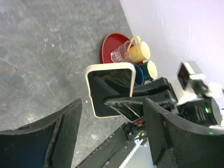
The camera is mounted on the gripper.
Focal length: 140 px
Q1. please estimate depth for the phone at (x=110, y=88)
(Unit: centimeters)
A1. About 23.1 cm from the camera.

Q2. Which way, and how far, should the hand shift sideways to be centered on the phone at (x=110, y=88) (centimeters)?
A2. Just about 0.4 cm to the left.

